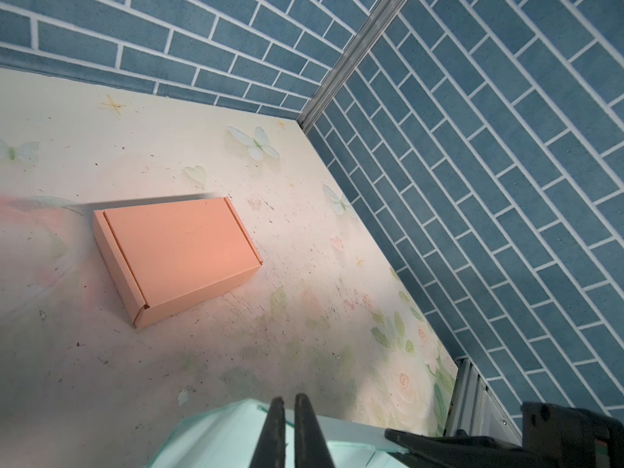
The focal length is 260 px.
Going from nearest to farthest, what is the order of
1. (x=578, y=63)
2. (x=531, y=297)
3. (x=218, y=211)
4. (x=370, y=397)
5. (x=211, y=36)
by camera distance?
(x=218, y=211), (x=370, y=397), (x=211, y=36), (x=578, y=63), (x=531, y=297)

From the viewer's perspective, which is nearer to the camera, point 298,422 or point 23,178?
point 298,422

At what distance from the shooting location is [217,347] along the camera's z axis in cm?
28.1

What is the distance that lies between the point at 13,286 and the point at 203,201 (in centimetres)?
18.8

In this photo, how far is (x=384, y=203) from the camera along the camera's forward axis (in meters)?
0.733

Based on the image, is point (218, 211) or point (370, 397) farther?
point (370, 397)

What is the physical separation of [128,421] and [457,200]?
68.6 cm

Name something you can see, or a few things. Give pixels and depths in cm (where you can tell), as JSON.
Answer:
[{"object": "closed orange box", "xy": [174, 254], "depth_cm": 26.1}, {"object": "pale sheet", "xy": [216, 438]}]

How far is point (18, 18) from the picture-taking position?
0.289m

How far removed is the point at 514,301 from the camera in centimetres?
60.6

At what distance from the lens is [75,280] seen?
0.225 metres

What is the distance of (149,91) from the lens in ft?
1.467

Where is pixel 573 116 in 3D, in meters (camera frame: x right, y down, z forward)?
(0.449, -0.188, 0.519)

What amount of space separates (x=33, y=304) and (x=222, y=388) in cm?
18.4

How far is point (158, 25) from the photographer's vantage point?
0.385 metres

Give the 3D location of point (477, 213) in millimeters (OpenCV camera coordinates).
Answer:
(358, -39, 618)

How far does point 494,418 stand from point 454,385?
0.403 ft

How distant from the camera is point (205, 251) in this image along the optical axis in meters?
0.288
